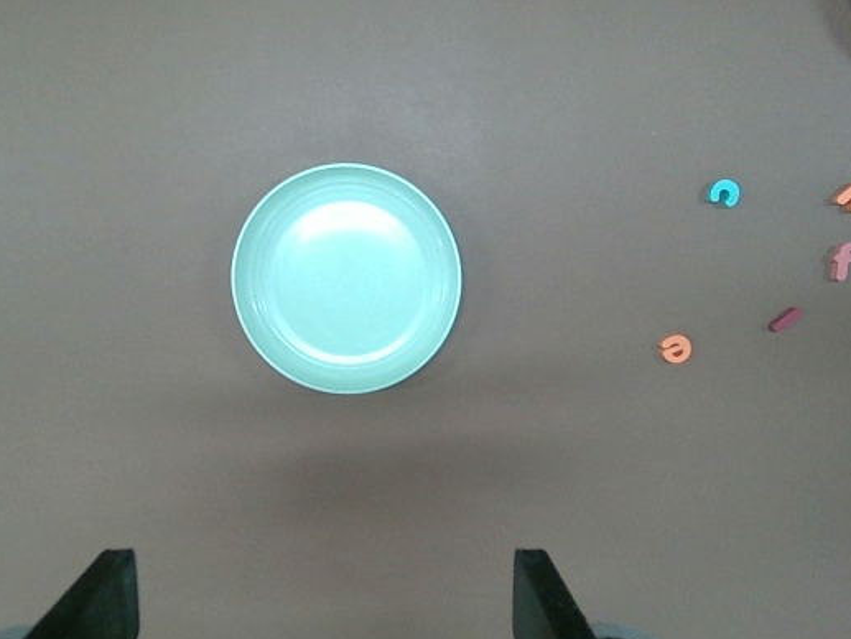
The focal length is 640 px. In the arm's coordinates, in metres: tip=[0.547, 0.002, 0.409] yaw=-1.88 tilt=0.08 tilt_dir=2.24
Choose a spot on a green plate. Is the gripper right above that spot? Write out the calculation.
Green plate: at (346, 277)
Spot straight below the gripper: (376, 321)
Gap right in the image ≈ -0.025 m
Gap up in the image ≈ 0.039 m
Image right, in the arm's axes = (cos(yaw), sin(yaw)) = (cos(-1.88), sin(-1.88)) = (-0.304, -0.953)
Image up, in the arm's axes = (-sin(yaw), cos(yaw)) = (0.953, -0.304)
Move = gap right * image right + gap up * image up = -0.025 * (-0.304, -0.953) + 0.039 * (0.953, -0.304) = (0.045, 0.012) m
New position = tip + move = (0.547, 0.002) + (0.045, 0.012) = (0.592, 0.014) m
Length of the move = sqrt(0.045^2 + 0.012^2) = 0.047 m
Lined up (within 0.02 m)? 0.047 >= 0.02, so no
